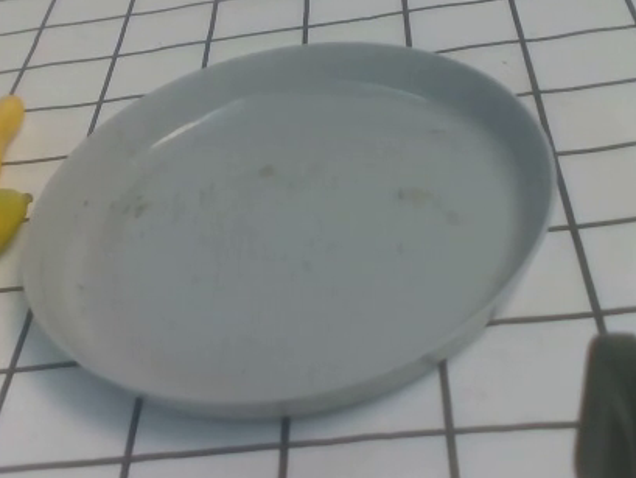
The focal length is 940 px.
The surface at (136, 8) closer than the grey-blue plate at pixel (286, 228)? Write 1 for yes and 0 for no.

0

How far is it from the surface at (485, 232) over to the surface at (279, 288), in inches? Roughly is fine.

approximately 3 inches

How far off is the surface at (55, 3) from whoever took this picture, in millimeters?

approximately 532 millimeters

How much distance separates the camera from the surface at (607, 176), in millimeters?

approximately 351 millimeters

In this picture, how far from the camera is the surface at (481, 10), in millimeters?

approximately 450 millimeters

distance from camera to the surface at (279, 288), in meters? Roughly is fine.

approximately 0.33 meters

